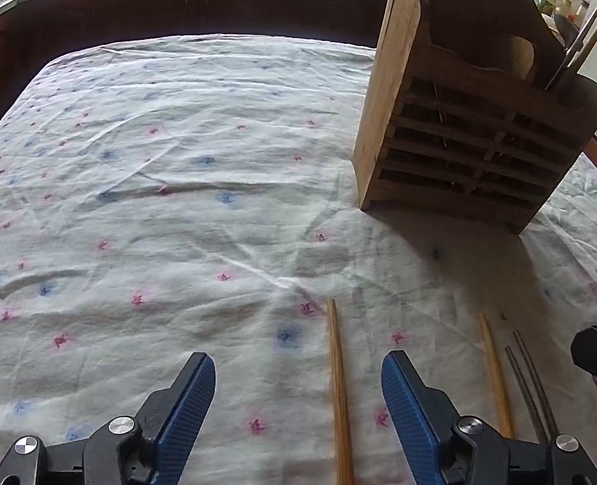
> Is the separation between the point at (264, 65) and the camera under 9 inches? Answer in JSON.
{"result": false}
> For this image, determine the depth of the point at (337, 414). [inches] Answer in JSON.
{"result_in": 5.5}
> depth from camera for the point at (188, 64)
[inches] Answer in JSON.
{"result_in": 13.4}
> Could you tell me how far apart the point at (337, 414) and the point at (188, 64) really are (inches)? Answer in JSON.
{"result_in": 14.5}
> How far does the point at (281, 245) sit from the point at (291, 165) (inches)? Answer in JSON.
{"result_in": 2.9}
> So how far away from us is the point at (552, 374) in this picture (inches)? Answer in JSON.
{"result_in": 6.5}
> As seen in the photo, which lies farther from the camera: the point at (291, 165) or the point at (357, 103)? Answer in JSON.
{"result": "point at (357, 103)"}
